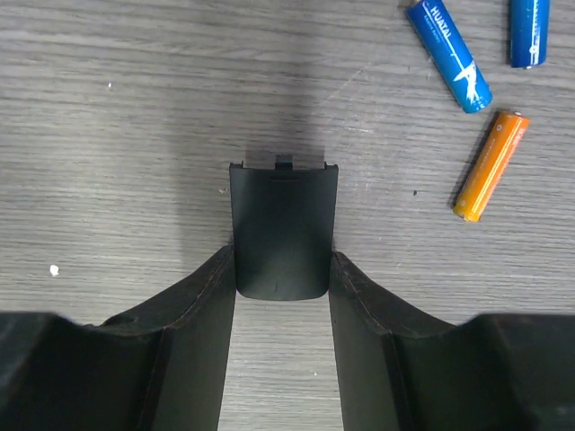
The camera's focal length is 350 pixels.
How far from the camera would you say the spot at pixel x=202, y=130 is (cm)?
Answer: 12.8 cm.
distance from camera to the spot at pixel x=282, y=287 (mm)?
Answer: 140 mm.
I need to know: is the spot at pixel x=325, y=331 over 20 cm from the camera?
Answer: No.
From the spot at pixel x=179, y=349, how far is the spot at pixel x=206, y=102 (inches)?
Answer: 3.4 in.
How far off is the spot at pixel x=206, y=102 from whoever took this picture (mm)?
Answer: 125 mm.
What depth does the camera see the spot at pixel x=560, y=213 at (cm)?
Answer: 15.1 cm.
